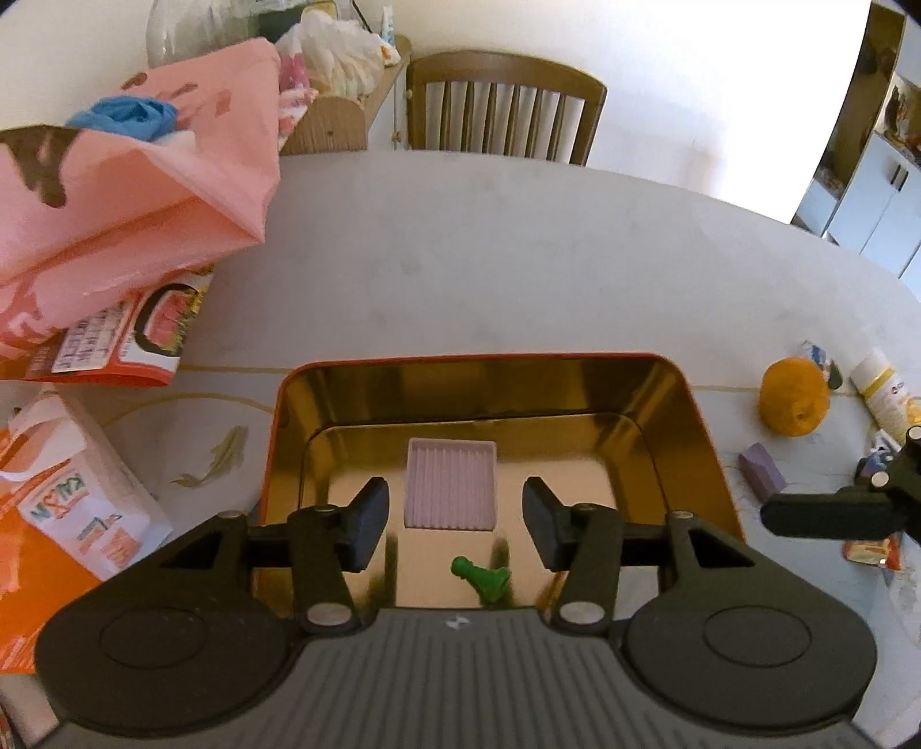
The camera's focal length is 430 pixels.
Tell me the width of the lilac tray @ (451, 484) in the real world. No need to be exact.

4 cm

Ranking the gold tin @ (679, 398) and the pink bag @ (144, 190) by distance from the camera, which comes out farther?

the gold tin

